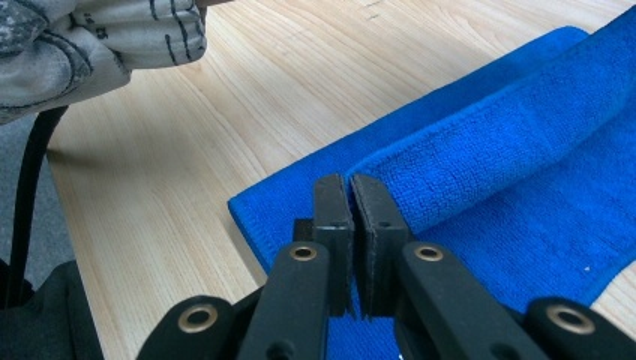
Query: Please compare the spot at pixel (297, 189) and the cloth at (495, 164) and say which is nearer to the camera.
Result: I'd say the cloth at (495, 164).
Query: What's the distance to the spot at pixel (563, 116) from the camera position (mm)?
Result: Its depth is about 153 mm.
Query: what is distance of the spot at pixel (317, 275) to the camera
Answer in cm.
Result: Maybe 6.3 cm.
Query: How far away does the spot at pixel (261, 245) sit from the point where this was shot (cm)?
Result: Approximately 16.9 cm.
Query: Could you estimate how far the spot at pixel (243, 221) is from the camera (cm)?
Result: The depth is 17.8 cm.
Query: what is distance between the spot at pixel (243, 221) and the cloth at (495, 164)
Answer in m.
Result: 0.125 m
